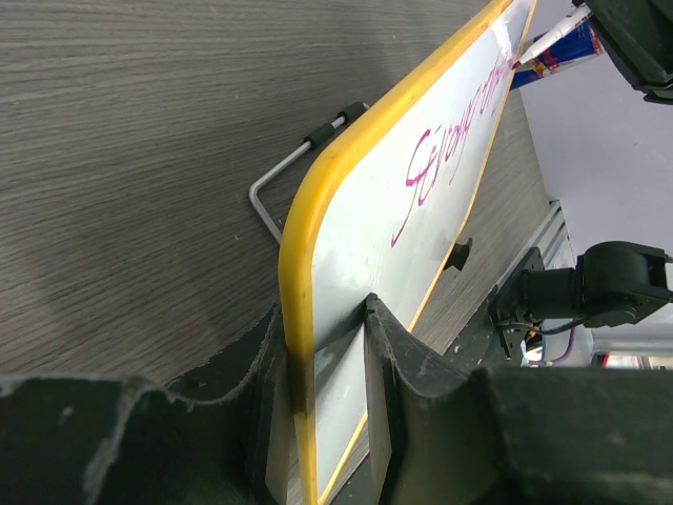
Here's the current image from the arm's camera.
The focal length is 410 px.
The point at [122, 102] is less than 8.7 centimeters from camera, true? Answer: no
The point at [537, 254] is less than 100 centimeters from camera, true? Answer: yes
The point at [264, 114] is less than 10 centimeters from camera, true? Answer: no
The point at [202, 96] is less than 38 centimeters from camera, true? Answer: yes
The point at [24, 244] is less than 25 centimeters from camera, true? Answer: yes
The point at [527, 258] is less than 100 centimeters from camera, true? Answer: yes
